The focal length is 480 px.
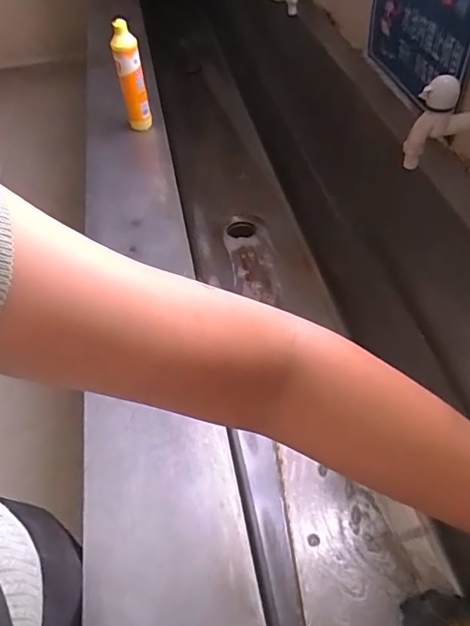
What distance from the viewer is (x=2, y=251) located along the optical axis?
8.15 inches

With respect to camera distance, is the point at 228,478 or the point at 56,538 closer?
the point at 56,538

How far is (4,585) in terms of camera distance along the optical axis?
1.333 feet

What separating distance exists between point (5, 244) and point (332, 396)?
19.3 cm

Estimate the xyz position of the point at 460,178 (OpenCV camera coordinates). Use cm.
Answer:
(30.2, -18.0, 64.6)

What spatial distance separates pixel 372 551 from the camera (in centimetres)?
76.8

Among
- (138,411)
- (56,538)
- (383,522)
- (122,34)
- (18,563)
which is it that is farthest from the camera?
(122,34)

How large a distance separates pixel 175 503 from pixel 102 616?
142 mm

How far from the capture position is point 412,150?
53.4cm

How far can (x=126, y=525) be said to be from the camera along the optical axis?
612 millimetres

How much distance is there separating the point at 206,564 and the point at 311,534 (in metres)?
0.273

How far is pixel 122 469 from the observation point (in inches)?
25.73

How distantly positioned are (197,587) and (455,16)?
74.7 cm

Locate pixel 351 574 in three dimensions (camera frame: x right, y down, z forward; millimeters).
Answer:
(179, 401, 746)

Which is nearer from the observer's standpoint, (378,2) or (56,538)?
(56,538)

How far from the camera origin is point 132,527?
2.004 feet

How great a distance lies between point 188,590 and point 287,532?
0.889 ft

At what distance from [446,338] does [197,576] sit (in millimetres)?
517

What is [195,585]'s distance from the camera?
561mm

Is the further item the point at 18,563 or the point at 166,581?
the point at 166,581

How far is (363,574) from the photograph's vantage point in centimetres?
74.5

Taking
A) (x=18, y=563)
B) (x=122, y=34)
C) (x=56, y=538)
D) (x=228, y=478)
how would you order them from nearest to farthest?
(x=18, y=563)
(x=56, y=538)
(x=228, y=478)
(x=122, y=34)

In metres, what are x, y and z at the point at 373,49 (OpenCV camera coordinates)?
(0.223, -0.424, 0.776)
